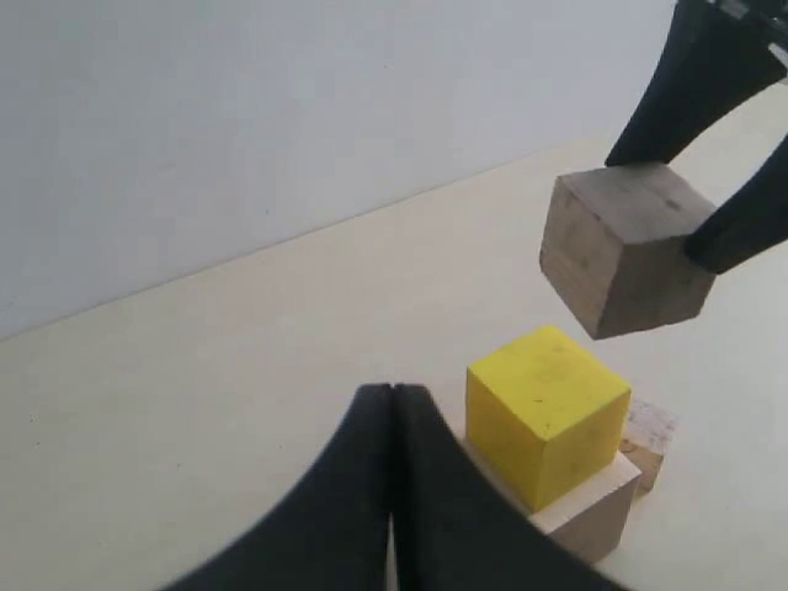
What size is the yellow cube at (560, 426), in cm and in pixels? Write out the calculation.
True span: about 8.6 cm
Edge pixels: (494, 353), (599, 469)
Span in pixels = sqrt((599 - 494)^2 + (469 - 353)^2) = 156 px
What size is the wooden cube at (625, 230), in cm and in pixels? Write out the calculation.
True span: about 6.5 cm
Edge pixels: (618, 166), (638, 330)
Span in pixels = sqrt((638 - 618)^2 + (330 - 166)^2) = 165 px
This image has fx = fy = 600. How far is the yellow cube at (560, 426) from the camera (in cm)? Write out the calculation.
Distance = focal length * true span / span in pixels = 600 * 8.6 / 156 = 33.1 cm
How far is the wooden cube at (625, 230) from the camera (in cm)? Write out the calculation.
Distance = focal length * true span / span in pixels = 600 * 6.5 / 165 = 23.6 cm
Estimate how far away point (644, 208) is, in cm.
22.3
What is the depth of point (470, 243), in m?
0.651
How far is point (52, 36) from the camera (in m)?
0.472
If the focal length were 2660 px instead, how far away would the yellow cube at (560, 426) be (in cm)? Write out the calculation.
Distance = focal length * true span / span in pixels = 2660 * 8.6 / 156 = 146.6 cm
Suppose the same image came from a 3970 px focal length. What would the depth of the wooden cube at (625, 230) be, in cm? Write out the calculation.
Distance = focal length * true span / span in pixels = 3970 * 6.5 / 165 = 156.4 cm
